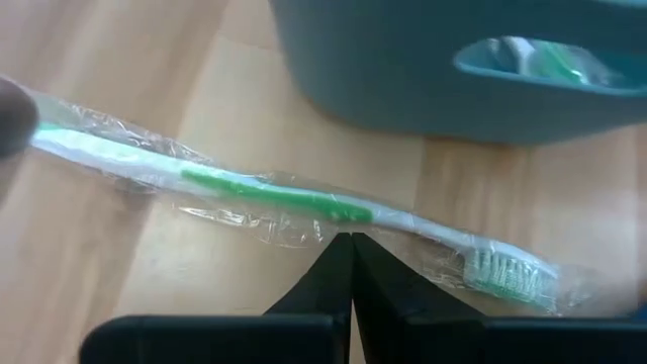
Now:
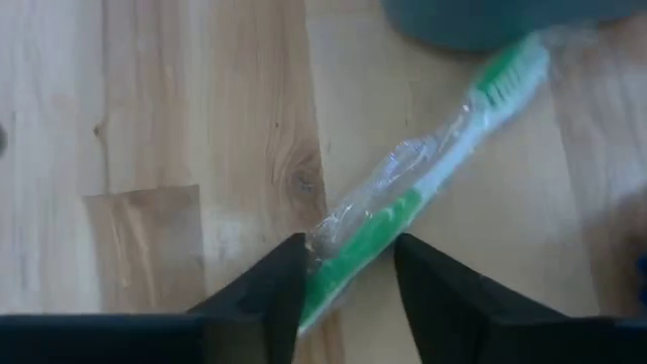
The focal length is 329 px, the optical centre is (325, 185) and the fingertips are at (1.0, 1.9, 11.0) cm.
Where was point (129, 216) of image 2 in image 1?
out of view
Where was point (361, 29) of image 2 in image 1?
[262, 65]
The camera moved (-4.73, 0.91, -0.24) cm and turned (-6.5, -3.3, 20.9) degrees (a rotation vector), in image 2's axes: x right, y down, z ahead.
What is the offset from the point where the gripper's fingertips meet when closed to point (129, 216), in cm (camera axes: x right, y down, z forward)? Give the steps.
In image 1: out of view, so can't triangulate
Estimated depth ~ 11.2 cm
Right of the camera = (x - centre x) * depth / focal length = (129 - 325) * 11.2 / 329 = -6.7 cm
Down from the camera = (y - centre y) * depth / focal length = (216 - 185) * 11.2 / 329 = 1.1 cm
Offset = (right, down, depth) - fingertips = (-6.7, 1.1, 11.2) - (1.0, 1.9, 11.0) = (-7.7, -0.8, 0.2) cm
Is that point where the fingertips would close? no
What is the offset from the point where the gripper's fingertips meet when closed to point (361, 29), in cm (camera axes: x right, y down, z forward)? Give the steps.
In image 1: (262, 65)
Lens distortion: small
Corrected for the turn = (262, 65) rotated by (6.5, 3.3, -20.9) degrees = (232, 52)
Parallax in x = 232 - 361 = -129 px
Pixels from centre = 232 - 325 = -93 px
Depth = (focal length * move right - pixels from centre * move ahead) / parallax = (329 * (-4.73) - (-93) * (-0.24)) / (-129) = (-1556.17 - 22.32) / (-129) = -1578.49 / (-129) = 12.2 cm
Right of the camera = (x - centre x) * depth / focal length = (361 - 325) * 12.2 / 329 = 1.3 cm
Down from the camera = (y - centre y) * depth / focal length = (29 - 185) * 12.2 / 329 = -5.8 cm
Offset = (right, down, depth) - fingertips = (1.3, -5.8, 12.2) - (1.0, 1.9, 11.0) = (0.3, -7.7, 1.2) cm
Is that point where the fingertips would close? no
